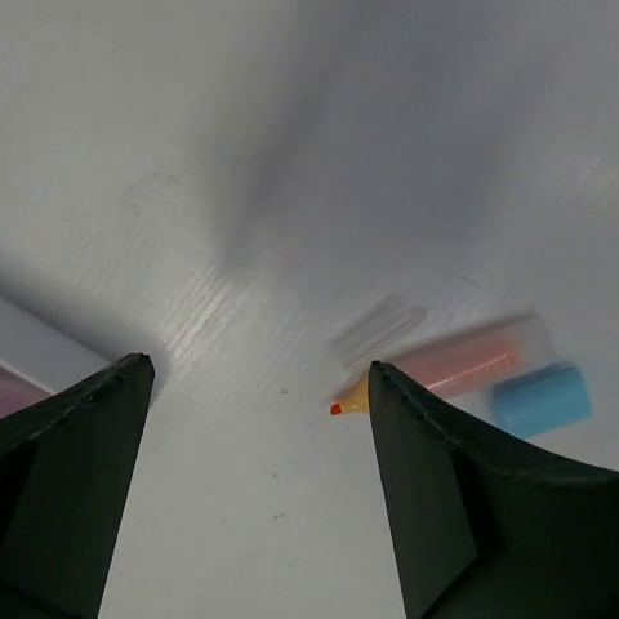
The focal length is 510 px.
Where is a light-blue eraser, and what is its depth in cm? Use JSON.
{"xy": [537, 402], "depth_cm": 22.7}
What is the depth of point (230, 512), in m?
0.276
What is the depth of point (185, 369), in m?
0.249
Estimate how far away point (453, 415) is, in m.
0.099
